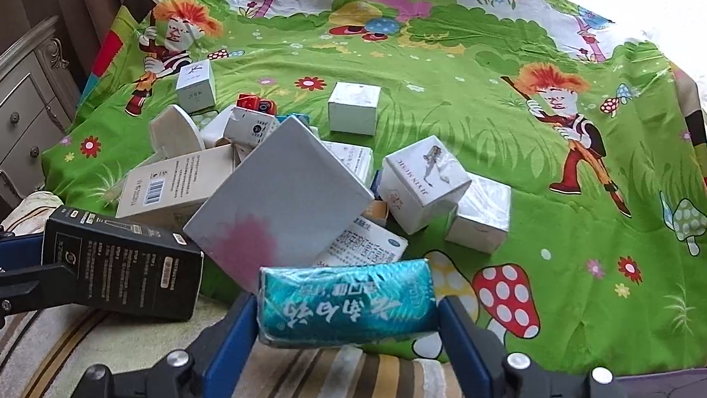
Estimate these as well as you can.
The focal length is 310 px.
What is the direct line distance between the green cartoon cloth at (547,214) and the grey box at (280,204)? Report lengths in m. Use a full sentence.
The distance separating the green cartoon cloth at (547,214) and the grey box at (280,204) is roughly 0.226 m.
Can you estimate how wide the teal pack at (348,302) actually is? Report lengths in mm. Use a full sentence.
The teal pack at (348,302) is roughly 30 mm across.
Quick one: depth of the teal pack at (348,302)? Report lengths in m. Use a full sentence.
The camera is separated from the teal pack at (348,302) by 0.113 m.
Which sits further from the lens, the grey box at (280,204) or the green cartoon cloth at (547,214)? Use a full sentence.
For the green cartoon cloth at (547,214) versus the grey box at (280,204), the deeper object is the green cartoon cloth.
